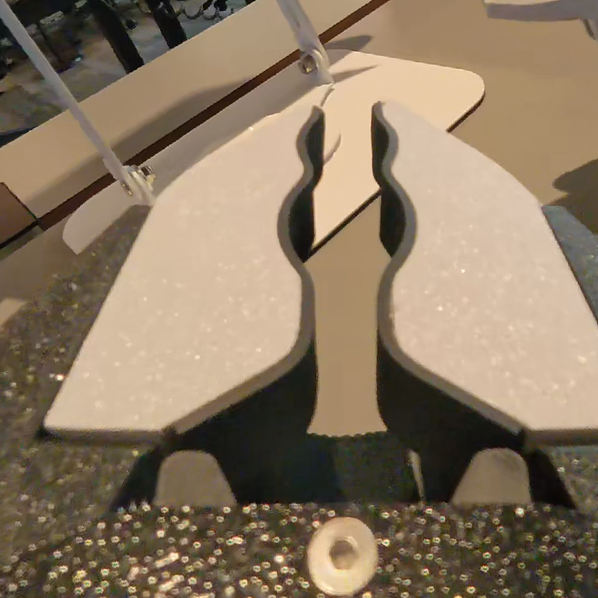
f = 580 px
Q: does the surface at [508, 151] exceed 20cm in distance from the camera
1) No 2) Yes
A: 2
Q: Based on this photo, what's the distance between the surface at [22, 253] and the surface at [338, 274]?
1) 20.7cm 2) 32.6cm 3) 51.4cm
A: 1
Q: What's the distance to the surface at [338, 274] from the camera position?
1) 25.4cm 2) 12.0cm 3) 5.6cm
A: 1
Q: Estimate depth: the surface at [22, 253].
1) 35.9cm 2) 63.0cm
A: 1
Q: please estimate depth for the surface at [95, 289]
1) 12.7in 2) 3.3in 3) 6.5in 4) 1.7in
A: 2
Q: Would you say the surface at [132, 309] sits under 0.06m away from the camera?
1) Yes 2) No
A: 2
